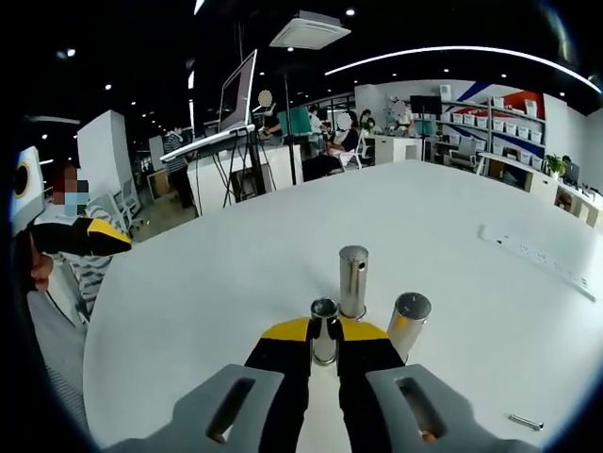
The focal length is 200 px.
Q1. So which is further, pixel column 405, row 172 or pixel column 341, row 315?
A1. Pixel column 405, row 172

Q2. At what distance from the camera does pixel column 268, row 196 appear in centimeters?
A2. 46.1 centimeters

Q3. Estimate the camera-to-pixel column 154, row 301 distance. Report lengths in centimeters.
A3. 17.2 centimeters

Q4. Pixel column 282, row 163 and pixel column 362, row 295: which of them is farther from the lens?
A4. Pixel column 282, row 163

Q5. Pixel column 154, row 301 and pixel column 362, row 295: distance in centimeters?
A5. 23.5 centimeters

